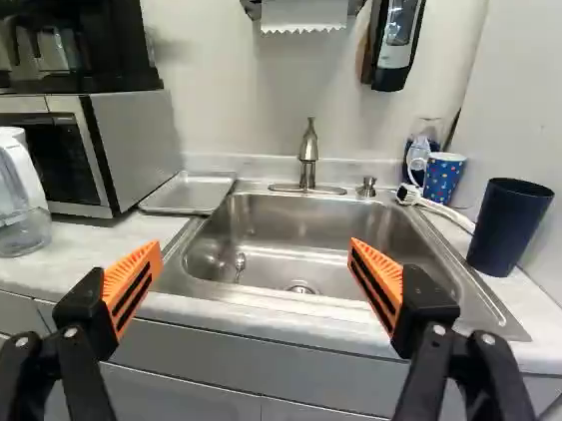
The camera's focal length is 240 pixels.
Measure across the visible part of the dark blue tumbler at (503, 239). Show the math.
True size ≈ 18.2 cm
Edges: (492, 275), (523, 181)
Size in pixels = sqrt((523 - 492)^2 + (275 - 181)^2) = 99 px
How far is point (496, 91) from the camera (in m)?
0.545
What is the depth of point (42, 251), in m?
0.527
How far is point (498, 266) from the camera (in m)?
0.424
